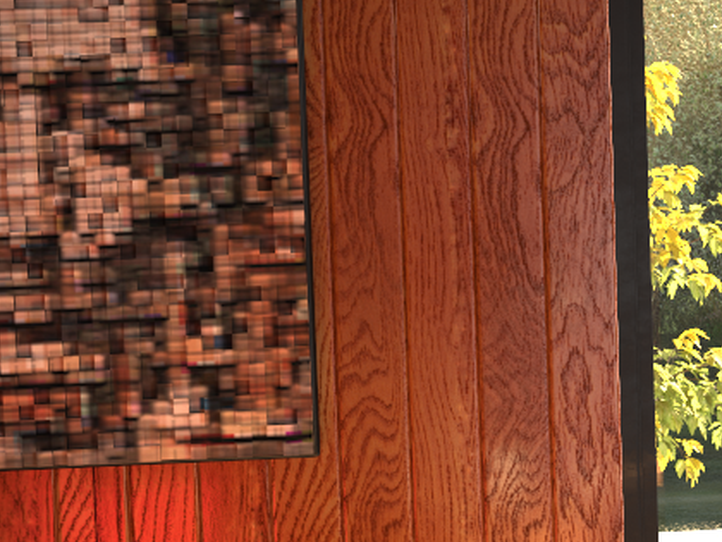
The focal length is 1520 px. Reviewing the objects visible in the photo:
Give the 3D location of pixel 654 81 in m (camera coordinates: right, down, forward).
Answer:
(0.50, -0.32, 2.65)

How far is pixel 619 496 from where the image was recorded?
257cm

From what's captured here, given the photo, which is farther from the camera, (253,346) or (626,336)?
(626,336)

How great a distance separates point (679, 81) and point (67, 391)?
1.16m

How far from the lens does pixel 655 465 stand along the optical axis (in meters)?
2.65

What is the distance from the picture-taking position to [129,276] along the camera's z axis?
2.44m

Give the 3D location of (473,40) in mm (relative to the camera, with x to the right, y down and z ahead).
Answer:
(186, -380, 2543)

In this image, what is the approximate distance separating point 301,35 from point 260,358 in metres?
0.53

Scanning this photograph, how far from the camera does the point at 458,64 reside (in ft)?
8.33

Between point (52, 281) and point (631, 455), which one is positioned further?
point (631, 455)

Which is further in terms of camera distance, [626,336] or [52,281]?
[626,336]

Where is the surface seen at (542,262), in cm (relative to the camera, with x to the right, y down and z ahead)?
(30, -1, 256)

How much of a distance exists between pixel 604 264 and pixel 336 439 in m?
0.54

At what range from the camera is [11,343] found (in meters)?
2.43

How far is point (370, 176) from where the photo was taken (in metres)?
2.53

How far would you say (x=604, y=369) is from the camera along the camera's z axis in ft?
8.42

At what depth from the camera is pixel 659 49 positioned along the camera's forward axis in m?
2.65

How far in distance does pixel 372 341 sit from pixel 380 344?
0.02 m

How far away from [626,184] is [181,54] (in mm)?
789

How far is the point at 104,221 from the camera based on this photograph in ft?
8.01

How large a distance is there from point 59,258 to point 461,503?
0.78 metres
